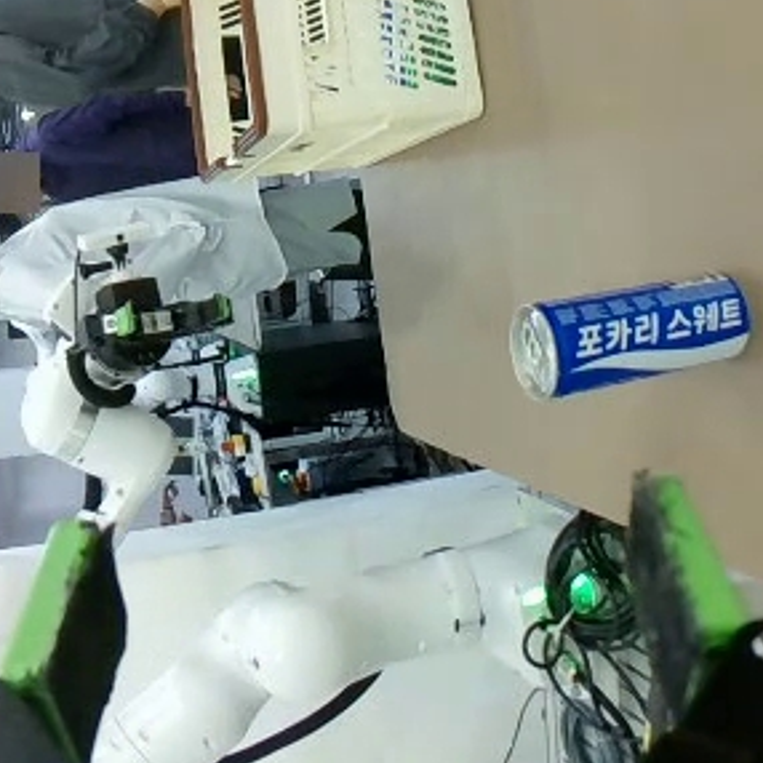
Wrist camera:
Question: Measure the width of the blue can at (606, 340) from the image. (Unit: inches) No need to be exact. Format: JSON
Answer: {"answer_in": 2}

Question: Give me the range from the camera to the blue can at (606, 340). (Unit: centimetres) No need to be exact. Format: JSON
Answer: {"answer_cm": 50}

